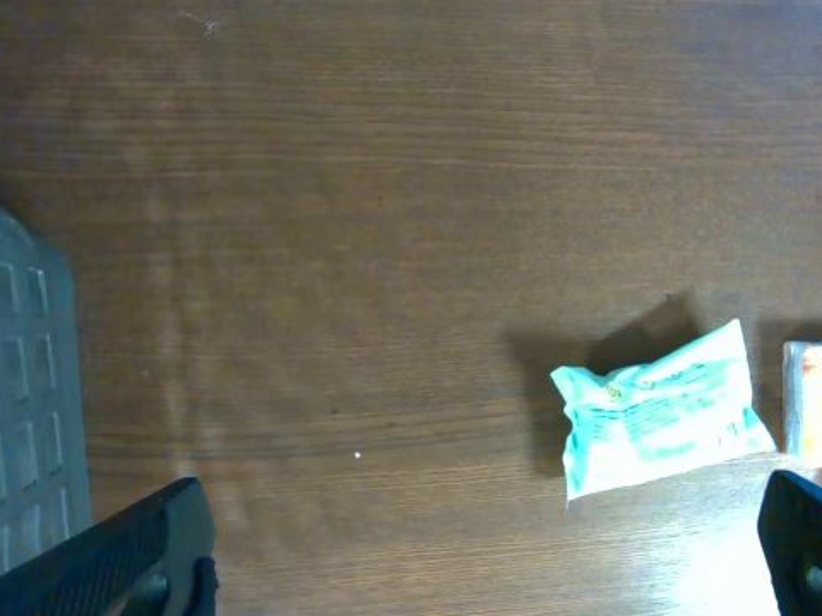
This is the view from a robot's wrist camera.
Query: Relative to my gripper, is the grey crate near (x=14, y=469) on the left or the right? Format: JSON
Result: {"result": "left"}
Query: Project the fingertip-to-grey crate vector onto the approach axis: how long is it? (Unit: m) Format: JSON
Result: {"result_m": 0.107}
